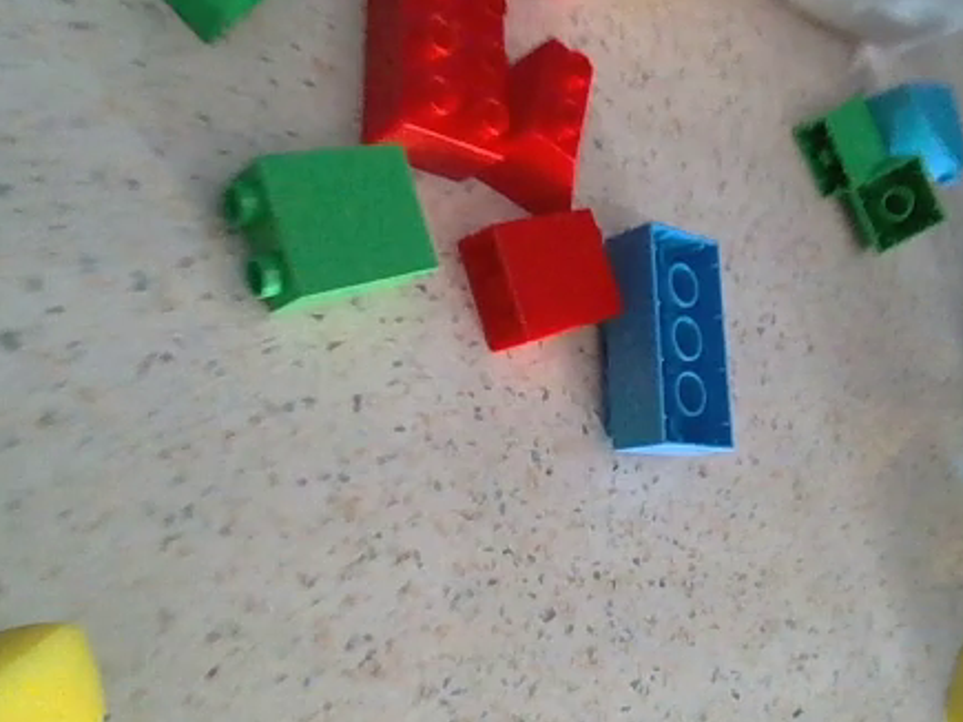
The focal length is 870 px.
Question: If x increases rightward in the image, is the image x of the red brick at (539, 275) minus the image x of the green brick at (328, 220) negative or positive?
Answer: Positive.

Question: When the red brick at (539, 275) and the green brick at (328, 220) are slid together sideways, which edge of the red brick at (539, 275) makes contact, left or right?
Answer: Left.

